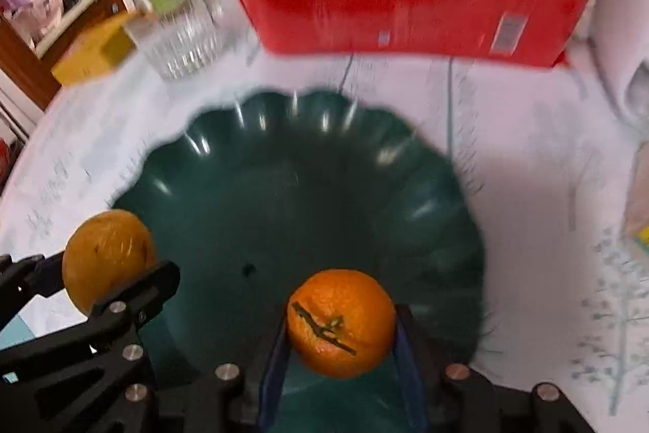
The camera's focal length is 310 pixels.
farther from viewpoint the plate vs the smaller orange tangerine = the plate
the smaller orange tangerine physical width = 37 millimeters
